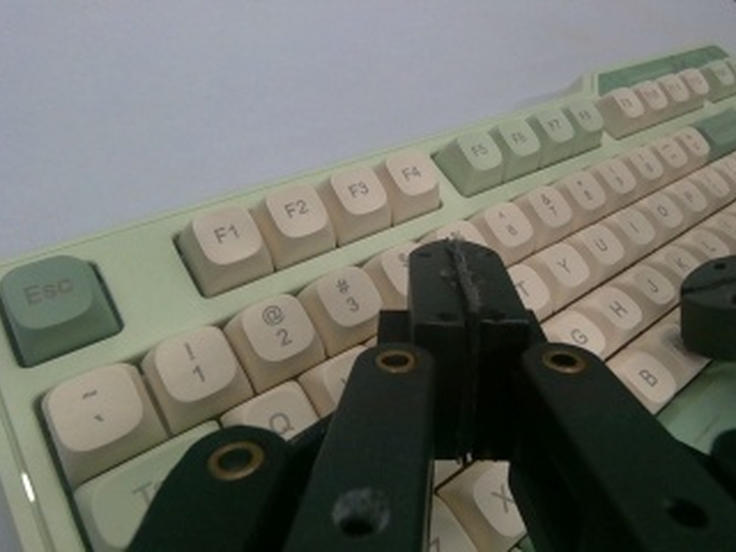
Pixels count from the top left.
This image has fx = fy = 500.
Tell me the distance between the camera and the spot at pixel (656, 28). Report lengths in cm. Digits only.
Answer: 34.9
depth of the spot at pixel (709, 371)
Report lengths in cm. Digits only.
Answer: 14.2
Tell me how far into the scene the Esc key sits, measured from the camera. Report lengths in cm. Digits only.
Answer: 10.4
